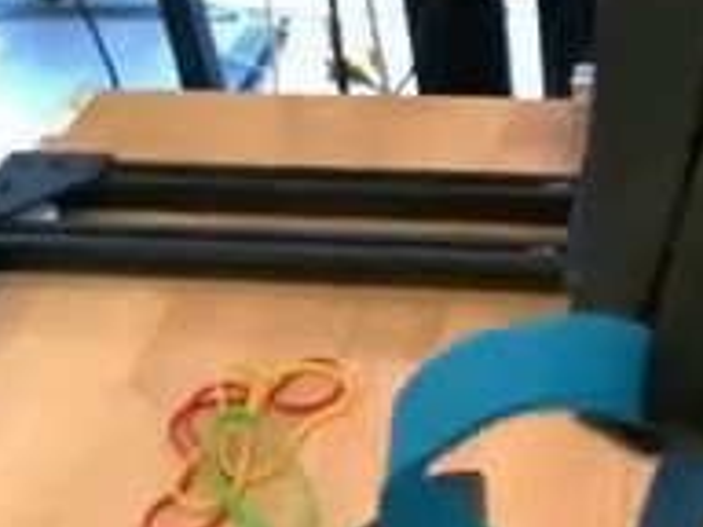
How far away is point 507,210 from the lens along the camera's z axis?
618 millimetres

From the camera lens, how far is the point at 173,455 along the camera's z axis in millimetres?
533

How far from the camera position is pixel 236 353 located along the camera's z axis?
57.9 centimetres

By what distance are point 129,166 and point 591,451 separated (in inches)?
12.73

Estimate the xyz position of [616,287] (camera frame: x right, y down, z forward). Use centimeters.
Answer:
(2.1, 0.2, 9.0)

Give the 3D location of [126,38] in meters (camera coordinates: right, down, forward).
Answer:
(-0.476, -0.492, 2.782)

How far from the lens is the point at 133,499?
0.517 m

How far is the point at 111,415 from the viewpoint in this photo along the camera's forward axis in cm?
56.1

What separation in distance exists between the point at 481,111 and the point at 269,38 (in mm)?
1900

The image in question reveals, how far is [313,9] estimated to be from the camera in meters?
2.627

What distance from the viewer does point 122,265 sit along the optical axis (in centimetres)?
64.2

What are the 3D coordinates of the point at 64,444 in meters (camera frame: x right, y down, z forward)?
(-0.123, 0.081, 0.551)

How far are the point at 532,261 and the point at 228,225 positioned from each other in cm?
17.0

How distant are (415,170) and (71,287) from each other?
18.6cm

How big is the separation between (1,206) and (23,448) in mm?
167

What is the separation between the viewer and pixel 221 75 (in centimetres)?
242.1

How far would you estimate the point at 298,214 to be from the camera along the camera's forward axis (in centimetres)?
65.4
